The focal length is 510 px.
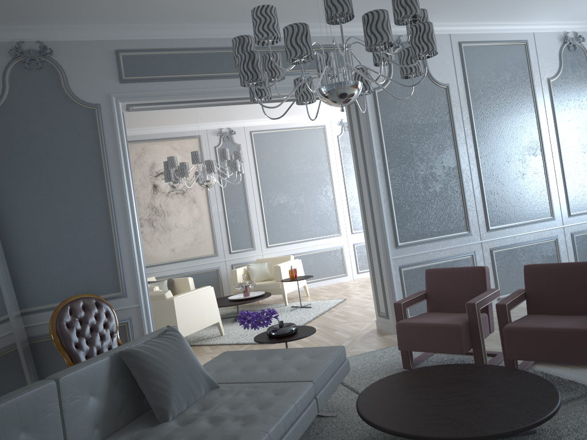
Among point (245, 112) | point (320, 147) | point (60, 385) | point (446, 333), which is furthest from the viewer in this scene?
point (320, 147)

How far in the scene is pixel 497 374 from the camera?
248cm

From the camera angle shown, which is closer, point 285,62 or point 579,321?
point 579,321

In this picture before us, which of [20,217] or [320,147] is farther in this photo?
[320,147]

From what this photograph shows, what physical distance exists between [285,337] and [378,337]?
1482mm

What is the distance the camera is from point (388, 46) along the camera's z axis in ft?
7.09

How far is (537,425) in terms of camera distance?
6.30 feet

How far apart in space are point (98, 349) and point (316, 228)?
202 inches

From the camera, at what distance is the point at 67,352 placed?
10.6 ft

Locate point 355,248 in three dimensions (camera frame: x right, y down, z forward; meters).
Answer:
(1.01, 0.61, 8.37)

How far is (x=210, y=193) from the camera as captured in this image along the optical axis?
7655 millimetres

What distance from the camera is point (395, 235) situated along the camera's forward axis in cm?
450

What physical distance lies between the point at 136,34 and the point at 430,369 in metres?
3.14

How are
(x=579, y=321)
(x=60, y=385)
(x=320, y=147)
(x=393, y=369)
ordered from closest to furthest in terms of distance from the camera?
(x=60, y=385) → (x=579, y=321) → (x=393, y=369) → (x=320, y=147)

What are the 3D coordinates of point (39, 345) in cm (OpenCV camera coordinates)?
(-177, 93, 354)

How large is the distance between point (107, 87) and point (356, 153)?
7.21 ft

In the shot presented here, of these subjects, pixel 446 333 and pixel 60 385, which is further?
pixel 446 333

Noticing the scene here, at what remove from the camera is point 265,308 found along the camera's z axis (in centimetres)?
672

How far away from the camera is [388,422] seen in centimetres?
211

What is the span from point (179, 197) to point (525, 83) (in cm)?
479

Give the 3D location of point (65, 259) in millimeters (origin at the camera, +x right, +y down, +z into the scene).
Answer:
(-1628, 343, 3622)

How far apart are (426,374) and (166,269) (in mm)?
5389

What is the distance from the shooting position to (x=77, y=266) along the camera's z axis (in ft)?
12.0
